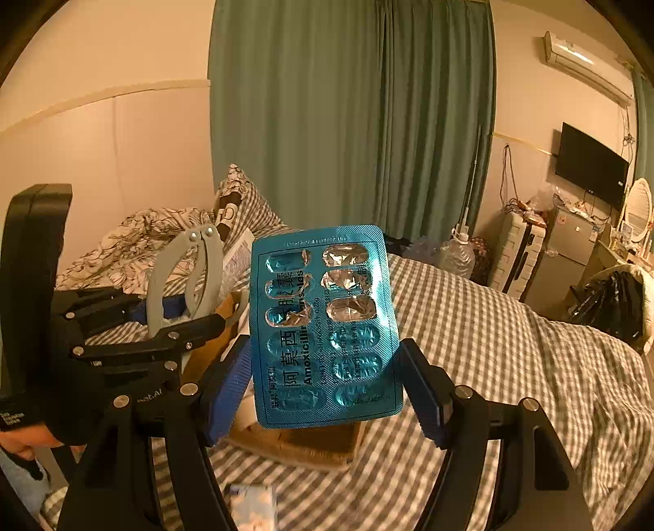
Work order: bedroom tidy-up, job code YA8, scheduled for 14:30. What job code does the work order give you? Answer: The job code is YA8.
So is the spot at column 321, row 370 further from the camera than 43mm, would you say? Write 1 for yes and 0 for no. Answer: 1
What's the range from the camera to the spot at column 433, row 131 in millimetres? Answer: 1708
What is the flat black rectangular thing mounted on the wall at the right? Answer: A television
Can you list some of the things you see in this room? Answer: Blister pack, bed, curtains, television, air conditioner, mirror
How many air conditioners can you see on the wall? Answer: One
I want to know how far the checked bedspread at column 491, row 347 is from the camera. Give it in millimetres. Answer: 368
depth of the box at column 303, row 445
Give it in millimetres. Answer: 186
